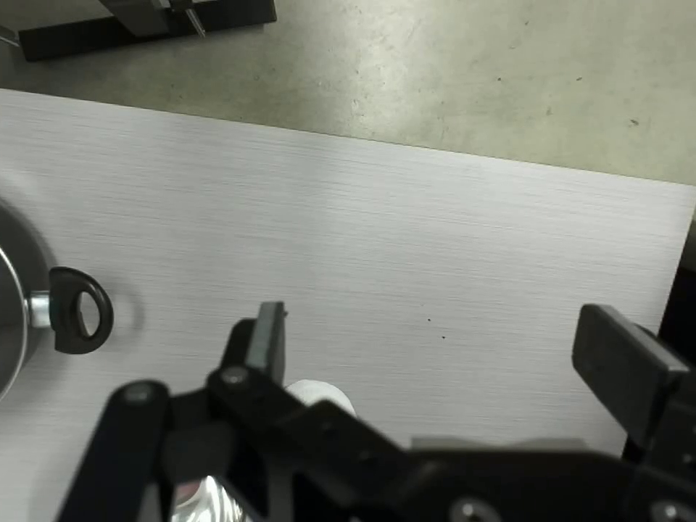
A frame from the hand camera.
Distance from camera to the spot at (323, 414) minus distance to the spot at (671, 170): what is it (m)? -1.660
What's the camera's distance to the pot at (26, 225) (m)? 0.536
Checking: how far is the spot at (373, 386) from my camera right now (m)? 0.661
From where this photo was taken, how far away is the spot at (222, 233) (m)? 0.580
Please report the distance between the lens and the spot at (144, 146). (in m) 0.543
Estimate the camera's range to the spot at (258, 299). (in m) 0.606
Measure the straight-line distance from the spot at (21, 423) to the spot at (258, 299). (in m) 0.299
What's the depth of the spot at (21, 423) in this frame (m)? 0.584
